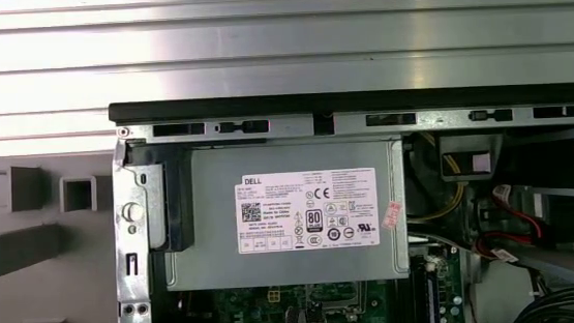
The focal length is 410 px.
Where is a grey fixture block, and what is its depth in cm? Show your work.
Location: (26, 189)
Opposite edges: (7, 169), (9, 212)
Apparent size = sqrt((9 - 7)**2 + (212 - 169)**2) = 43 px
Actual size ~ 3.6 cm
Depth = focal length * actual size / apparent size = 410 * 3.6 / 43 = 34.3 cm
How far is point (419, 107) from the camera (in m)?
0.217
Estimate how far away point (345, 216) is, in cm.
22.4
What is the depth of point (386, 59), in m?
0.390
